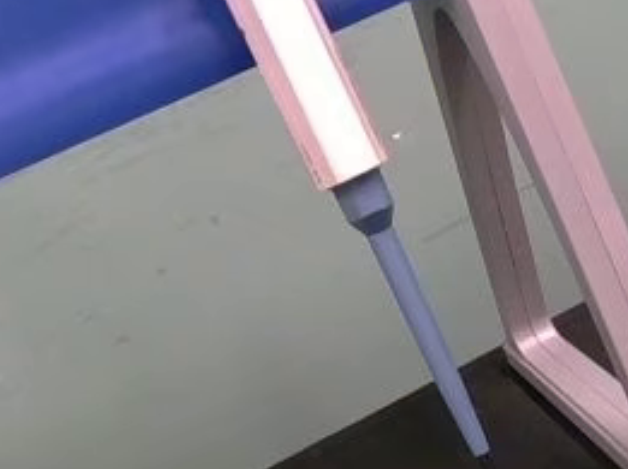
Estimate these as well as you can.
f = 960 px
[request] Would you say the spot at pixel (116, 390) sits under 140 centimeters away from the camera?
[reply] yes
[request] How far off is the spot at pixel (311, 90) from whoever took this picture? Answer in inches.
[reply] About 10.4 inches from the camera.
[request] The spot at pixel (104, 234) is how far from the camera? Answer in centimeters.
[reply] Depth: 66.7 centimeters.
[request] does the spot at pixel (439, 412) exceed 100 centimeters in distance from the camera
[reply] no
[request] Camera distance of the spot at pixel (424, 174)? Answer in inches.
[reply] The spot at pixel (424, 174) sits about 27.8 inches away.
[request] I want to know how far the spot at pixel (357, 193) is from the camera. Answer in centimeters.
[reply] It's 26.9 centimeters away.
